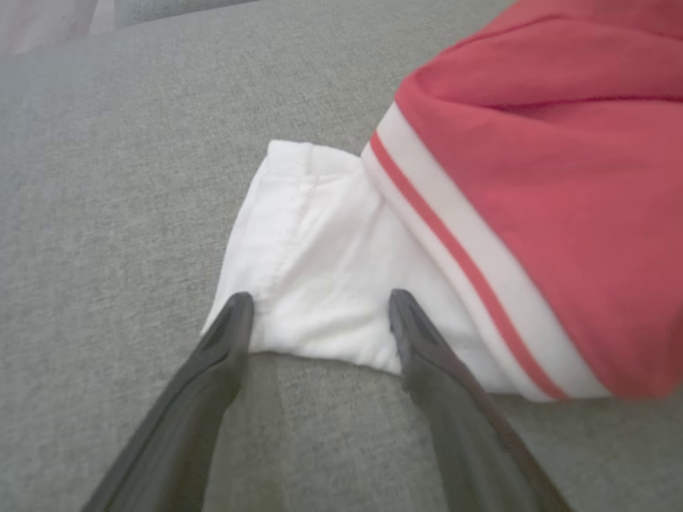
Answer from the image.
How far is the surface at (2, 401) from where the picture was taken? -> 8.3 cm
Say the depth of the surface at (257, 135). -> 14.3 cm
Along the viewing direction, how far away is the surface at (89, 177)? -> 12.9 cm
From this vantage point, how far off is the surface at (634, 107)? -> 8.6 cm
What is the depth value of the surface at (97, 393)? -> 8.6 cm
